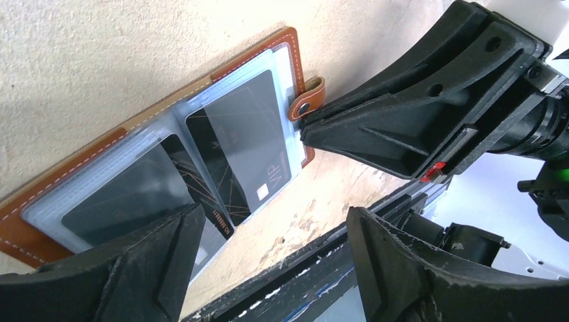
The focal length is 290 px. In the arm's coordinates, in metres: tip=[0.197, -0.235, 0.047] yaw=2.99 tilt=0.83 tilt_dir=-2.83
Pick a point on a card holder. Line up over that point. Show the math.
Card holder: at (17, 228)
Going straight down, the gripper lands at: (235, 185)
Gap right in the picture ≈ -0.091 m
Gap up in the picture ≈ 0.024 m (measured in the arm's xy plane; from this camera angle, the point appears below the landing spot)
Picture right, in the arm's axes = (cos(yaw), sin(yaw)) = (cos(2.99), sin(2.99)) = (-0.989, 0.151)
Picture up, in the arm's axes = (-sin(yaw), cos(yaw)) = (-0.151, -0.989)
Move = gap right * picture right + gap up * picture up = -0.091 * (-0.989, 0.151) + 0.024 * (-0.151, -0.989) = (0.086, -0.037) m
Target = tip + move = (0.197, -0.235) + (0.086, -0.037) = (0.283, -0.272) m
Distance to move = sqrt(0.086^2 + (-0.037)^2) = 0.094 m
Lined up before moving (within 0.02 m)? 0.094 >= 0.02, so no
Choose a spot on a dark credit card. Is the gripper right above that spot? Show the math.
Dark credit card: at (244, 144)
Going straight down, the gripper lands at: (235, 185)
Gap right in the picture ≈ 0.008 m
Gap up in the picture ≈ 0.025 m
Picture right, in the arm's axes = (cos(yaw), sin(yaw)) = (cos(2.99), sin(2.99)) = (-0.989, 0.151)
Picture up, in the arm's axes = (-sin(yaw), cos(yaw)) = (-0.151, -0.989)
Move = gap right * picture right + gap up * picture up = 0.008 * (-0.989, 0.151) + 0.025 * (-0.151, -0.989) = (-0.012, -0.024) m
Target = tip + move = (0.197, -0.235) + (-0.012, -0.024) = (0.185, -0.259) m
Distance to move = sqrt((-0.012)^2 + (-0.024)^2) = 0.027 m
Lined up (within 0.02 m)? 0.027 >= 0.02, so no
